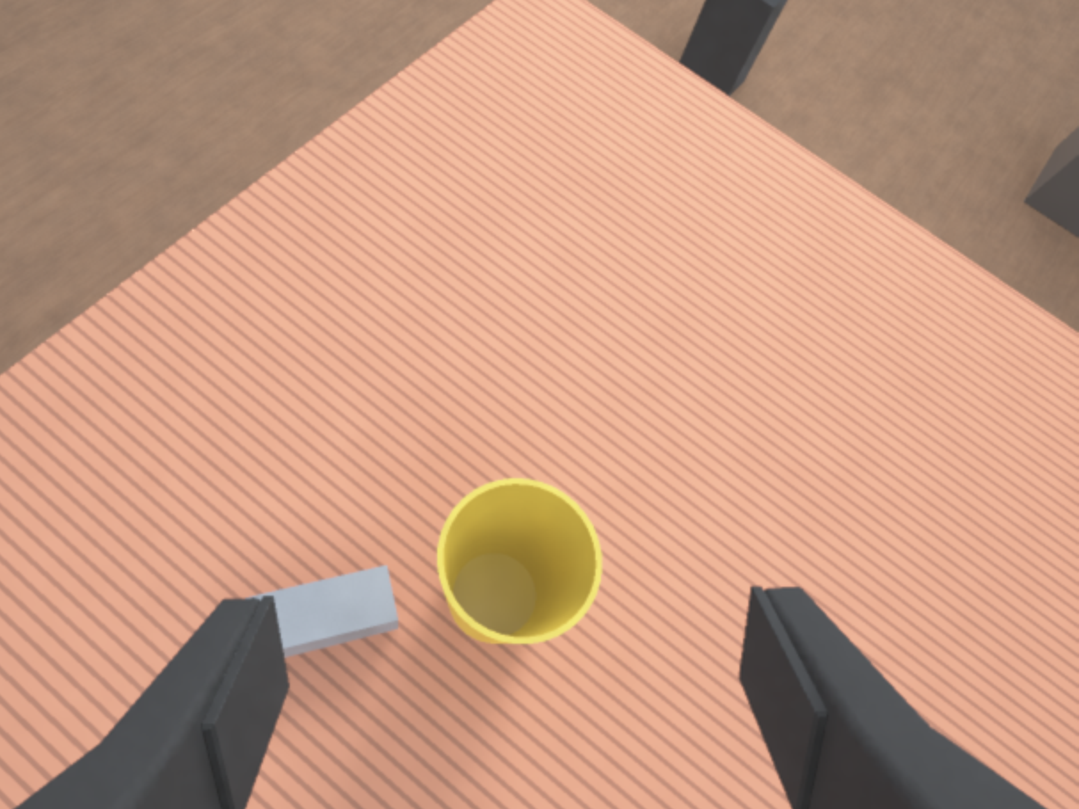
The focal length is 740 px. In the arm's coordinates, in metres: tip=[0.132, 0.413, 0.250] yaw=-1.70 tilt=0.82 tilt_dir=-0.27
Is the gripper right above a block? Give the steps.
Block: at (335, 610)
Spot straight below the gripper: (424, 711)
Error right in the picture ≈ -0.052 m
Error up in the picture ≈ 0.052 m
Picture right, in the arm's axes = (cos(yaw), sin(yaw)) = (cos(-1.70), sin(-1.70)) = (-0.129, -0.992)
Picture up, in the arm's axes = (-sin(yaw), cos(yaw)) = (0.992, -0.129)
Move = error right × picture right + error up × picture up = -0.052 × (-0.129, -0.992) + 0.052 × (0.992, -0.129) = (0.058, 0.045) m
Goal = tip + move = (0.132, 0.413) + (0.058, 0.045) = (0.190, 0.458) m
Distance to move = √(0.058² + 0.045²) = 0.073 m
Lined up (within 0.02 m)? 0.073 ≥ 0.02, so no
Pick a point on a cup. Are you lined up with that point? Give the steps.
Cup: at (518, 562)
Spot straight below the gripper: (424, 711)
Error right in the picture ≈ 0.056 m
Error up in the picture ≈ 0.086 m
Picture right, in the arm's axes = (cos(yaw), sin(yaw)) = (cos(-1.70), sin(-1.70)) = (-0.129, -0.992)
Picture up, in the arm's axes = (-sin(yaw), cos(yaw)) = (0.992, -0.129)
Move = error right × picture right + error up × picture up = 0.056 × (-0.129, -0.992) + 0.086 × (0.992, -0.129) = (0.078, -0.067) m
Goal = tip + move = (0.132, 0.413) + (0.078, -0.067) = (0.210, 0.346) m
Distance to move = √(0.078² + (-0.067)²) = 0.103 m
Lined up (within 0.02 m)? 0.103 ≥ 0.02, so no
